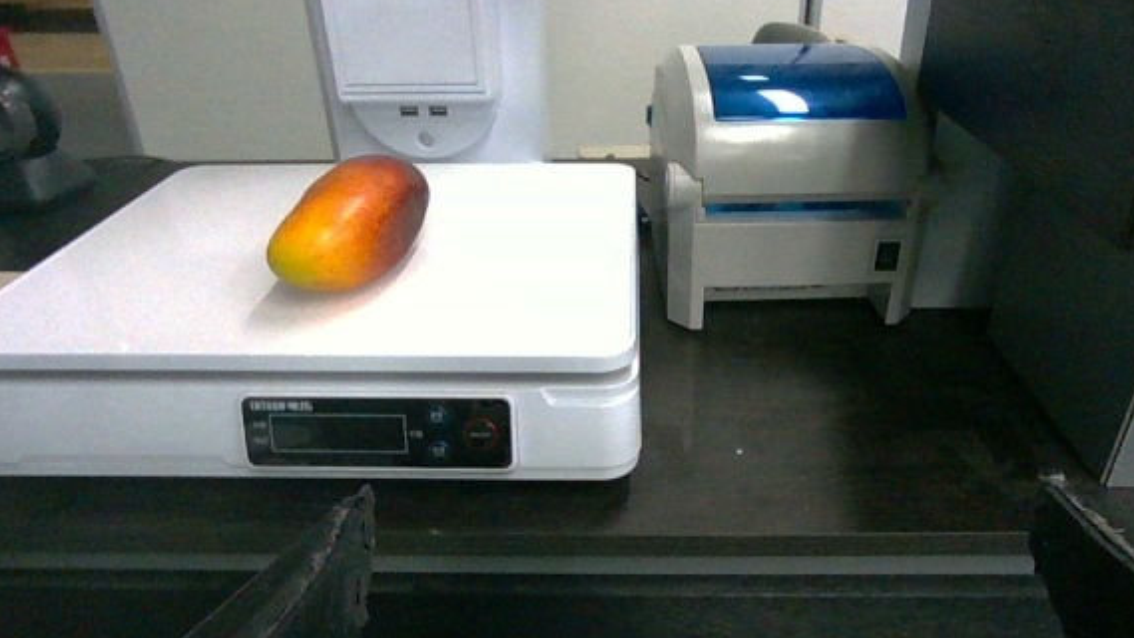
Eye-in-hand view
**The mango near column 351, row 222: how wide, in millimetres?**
60 mm

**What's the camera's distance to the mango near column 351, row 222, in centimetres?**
40.9 cm

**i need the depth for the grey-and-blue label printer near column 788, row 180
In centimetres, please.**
51.4 cm

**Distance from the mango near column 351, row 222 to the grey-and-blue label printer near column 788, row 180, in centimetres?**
26.7 cm

